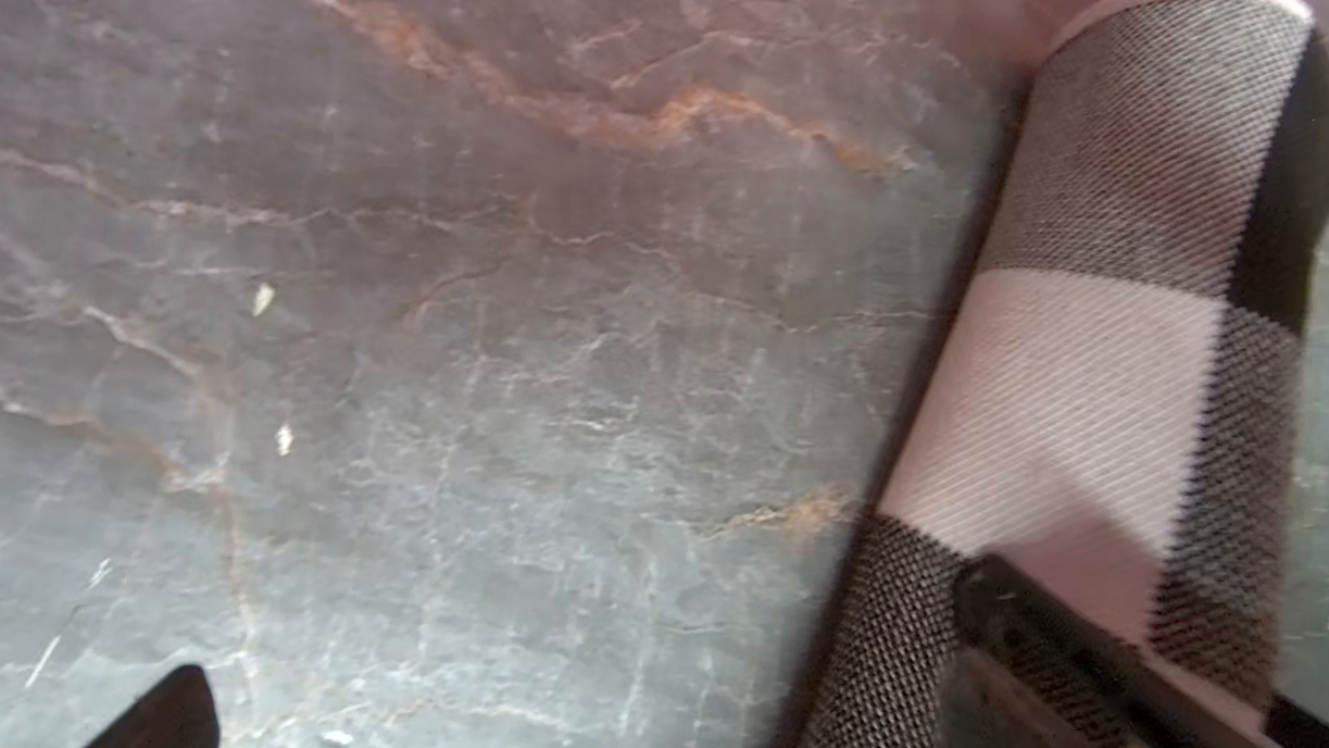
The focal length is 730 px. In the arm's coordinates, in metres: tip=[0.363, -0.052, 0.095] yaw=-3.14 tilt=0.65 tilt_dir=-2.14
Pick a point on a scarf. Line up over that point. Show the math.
Scarf: pixel (1125, 313)
Spot straight below the gripper: (448, 533)
Offset right in the image ≈ 0.164 m
Offset up in the image ≈ 0.048 m
Image right, in the arm's axes = (cos(yaw), sin(yaw)) = (cos(-3.14), sin(-3.14)) = (-1.000, -0.002)
Image up, in the arm's axes = (-sin(yaw), cos(yaw)) = (0.002, -1.000)
Move = offset right × image right + offset up × image up = 0.164 × (-1.000, -0.002) + 0.048 × (0.002, -1.000) = (-0.164, -0.048) m
New position = tip + move = (0.363, -0.052) + (-0.164, -0.048) = (0.199, -0.100) m
Distance to move = √((-0.164)² + (-0.048)²) = 0.171 m
Lined up already (within 0.02 m)? 0.171 ≥ 0.02, so no
